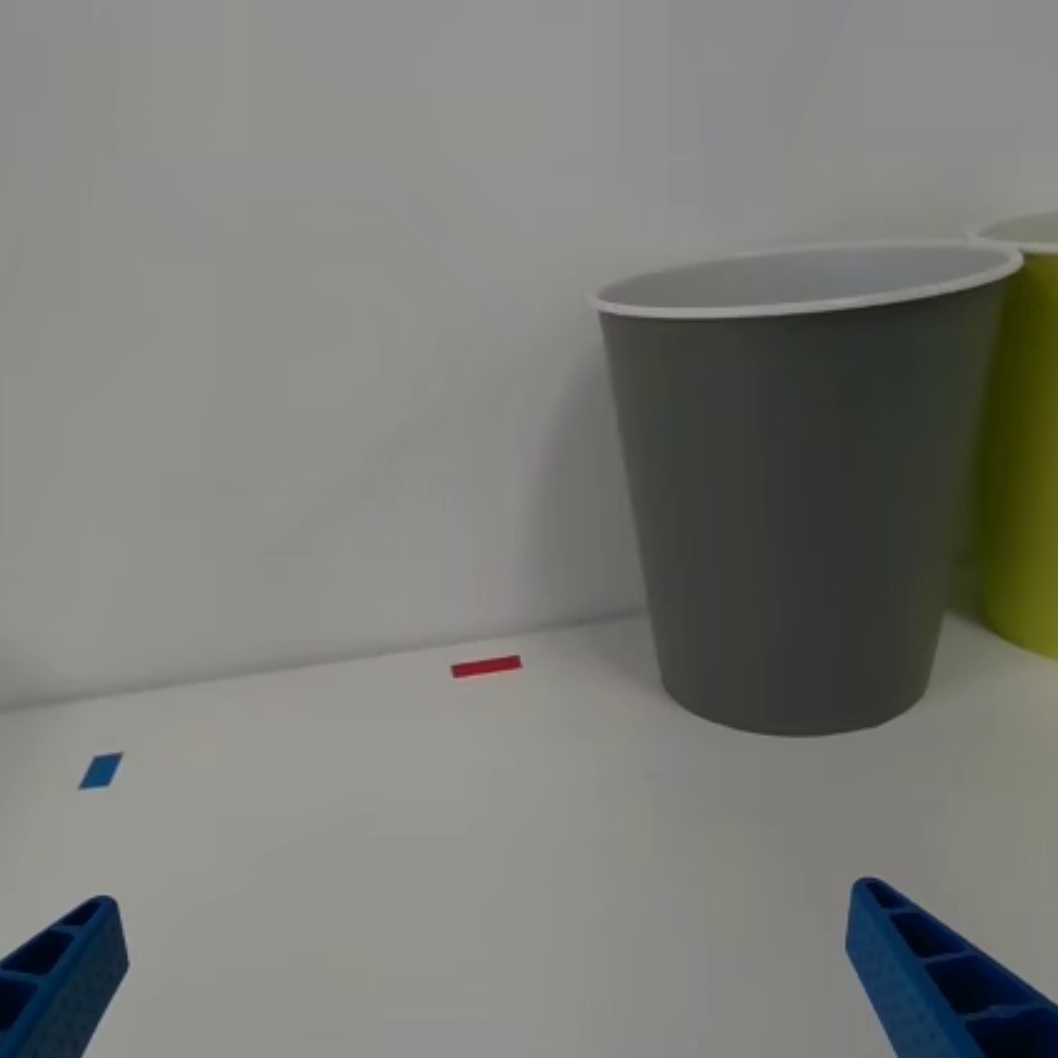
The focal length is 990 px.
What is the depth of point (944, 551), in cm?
49.1
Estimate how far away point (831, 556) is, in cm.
46.2
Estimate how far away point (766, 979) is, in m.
0.376
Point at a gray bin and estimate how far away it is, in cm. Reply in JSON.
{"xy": [799, 511], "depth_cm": 44.9}
